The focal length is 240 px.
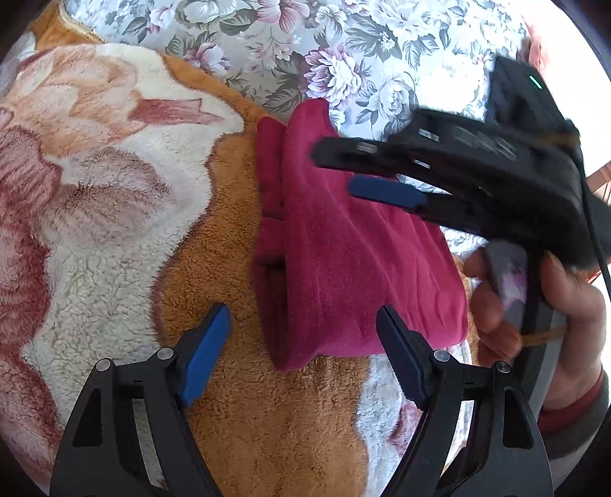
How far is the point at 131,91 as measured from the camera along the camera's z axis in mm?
120

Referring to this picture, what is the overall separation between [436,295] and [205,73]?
389 millimetres

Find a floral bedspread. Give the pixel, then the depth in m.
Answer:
(344,50), 0.205 m

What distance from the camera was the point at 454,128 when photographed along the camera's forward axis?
0.207 ft

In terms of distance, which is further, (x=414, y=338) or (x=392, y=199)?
(x=392, y=199)

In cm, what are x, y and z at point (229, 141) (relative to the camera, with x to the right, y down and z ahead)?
(-6.3, -9.3, 18.0)

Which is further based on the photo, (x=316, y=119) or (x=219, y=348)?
(x=316, y=119)

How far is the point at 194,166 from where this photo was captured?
0.14 m

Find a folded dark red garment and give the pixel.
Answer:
(344,260)

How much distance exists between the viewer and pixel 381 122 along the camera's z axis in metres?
0.28

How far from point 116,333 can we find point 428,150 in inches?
5.81

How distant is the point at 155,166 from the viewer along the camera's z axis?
11.9cm

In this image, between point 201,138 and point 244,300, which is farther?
point 201,138

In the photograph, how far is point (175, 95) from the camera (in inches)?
6.13

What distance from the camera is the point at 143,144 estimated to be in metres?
0.12

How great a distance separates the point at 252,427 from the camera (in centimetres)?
9.5

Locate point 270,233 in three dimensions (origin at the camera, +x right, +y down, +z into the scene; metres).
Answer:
(-0.021, -0.011, 0.156)

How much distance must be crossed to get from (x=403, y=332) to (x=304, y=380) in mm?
72

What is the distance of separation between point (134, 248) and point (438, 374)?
0.14m
